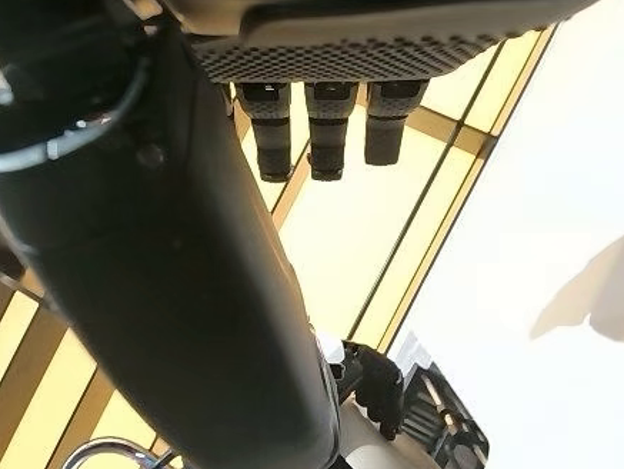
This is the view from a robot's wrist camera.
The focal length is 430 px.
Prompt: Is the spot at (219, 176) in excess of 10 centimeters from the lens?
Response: no

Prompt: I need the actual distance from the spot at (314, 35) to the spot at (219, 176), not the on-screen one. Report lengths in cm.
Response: 2.3 centimeters

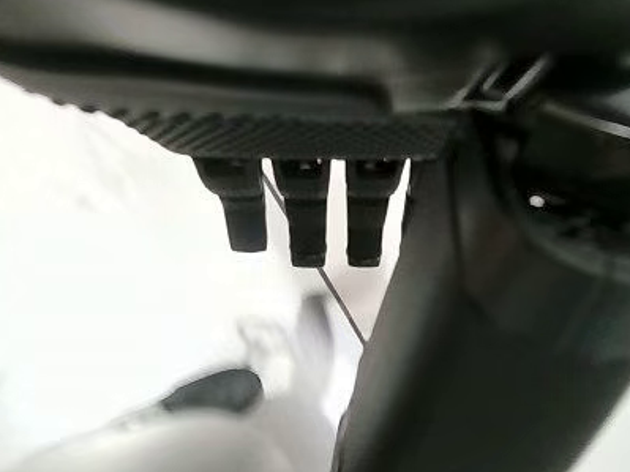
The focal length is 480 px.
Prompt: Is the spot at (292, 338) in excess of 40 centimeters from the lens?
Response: yes

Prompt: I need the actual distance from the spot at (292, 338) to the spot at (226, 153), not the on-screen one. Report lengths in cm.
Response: 53.3 centimeters

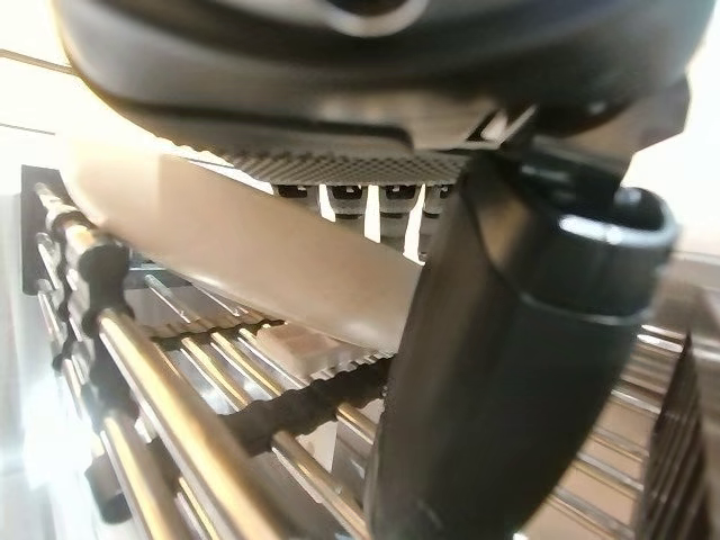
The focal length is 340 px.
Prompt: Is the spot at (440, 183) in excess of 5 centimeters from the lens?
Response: yes

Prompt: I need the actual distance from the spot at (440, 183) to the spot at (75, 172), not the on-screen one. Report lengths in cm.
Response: 10.0 centimeters

